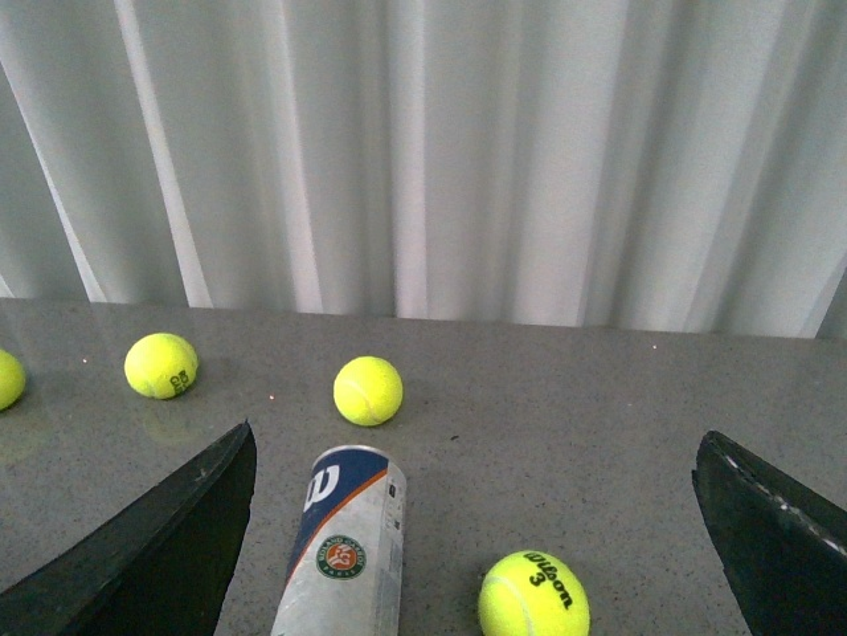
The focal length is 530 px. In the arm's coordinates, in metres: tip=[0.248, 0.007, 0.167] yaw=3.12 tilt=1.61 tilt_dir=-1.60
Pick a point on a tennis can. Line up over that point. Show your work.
Tennis can: at (346, 549)
Spot straight below the gripper: below the picture
Error right in the picture ≈ -0.062 m
Error up in the picture ≈ 0.148 m
Picture right, in the arm's axes = (cos(yaw), sin(yaw)) = (cos(3.12), sin(3.12)) = (-1.000, 0.022)
Picture up, in the arm's axes = (-sin(yaw), cos(yaw)) = (-0.022, -1.000)
Move = error right × picture right + error up × picture up = -0.062 × (-1.000, 0.022) + 0.148 × (-0.022, -1.000) = (0.059, -0.149) m
Goal = tip + move = (0.248, 0.007) + (0.059, -0.149) = (0.307, -0.142) m
Distance to move = √(0.059² + (-0.149)²) = 0.160 m
Already lined up (within 0.02 m)? 0.160 ≥ 0.02, so no
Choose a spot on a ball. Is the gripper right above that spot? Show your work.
Ball: at (368, 390)
Spot straight below the gripper: below the picture
Error right in the picture ≈ -0.067 m
Error up in the picture ≈ 0.336 m
Picture right, in the arm's axes = (cos(yaw), sin(yaw)) = (cos(3.12), sin(3.12)) = (-1.000, 0.022)
Picture up, in the arm's axes = (-sin(yaw), cos(yaw)) = (-0.022, -1.000)
Move = error right × picture right + error up × picture up = -0.067 × (-1.000, 0.022) + 0.336 × (-0.022, -1.000) = (0.060, -0.337) m
Goal = tip + move = (0.248, 0.007) + (0.060, -0.337) = (0.308, -0.330) m
Distance to move = √(0.060² + (-0.337)²) = 0.342 m
Lined up (within 0.02 m)? 0.342 ≥ 0.02, so no
